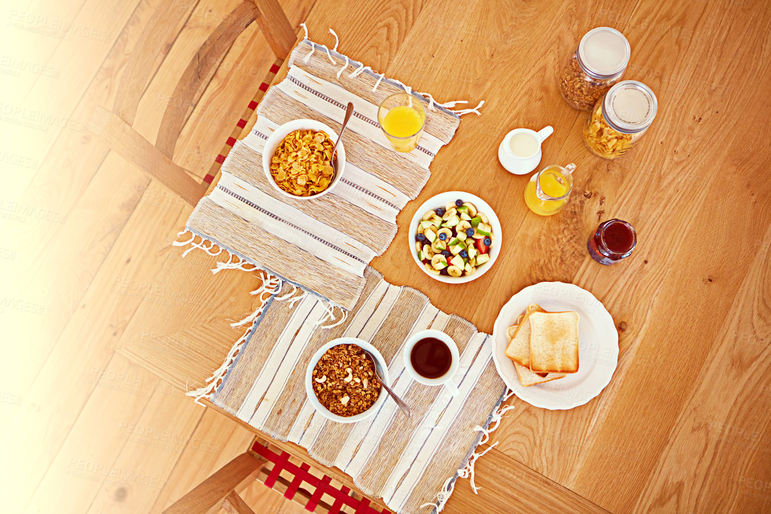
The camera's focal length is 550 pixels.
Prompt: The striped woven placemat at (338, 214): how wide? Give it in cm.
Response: about 34.5 centimeters

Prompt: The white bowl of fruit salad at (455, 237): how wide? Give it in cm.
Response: about 17.4 centimeters

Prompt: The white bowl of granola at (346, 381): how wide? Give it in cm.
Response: about 15.3 centimeters

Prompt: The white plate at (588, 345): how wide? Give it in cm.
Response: about 23.3 centimeters

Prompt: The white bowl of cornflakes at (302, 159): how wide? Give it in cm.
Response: about 15.6 centimeters

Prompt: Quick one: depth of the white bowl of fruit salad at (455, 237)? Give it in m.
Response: about 1.013 meters

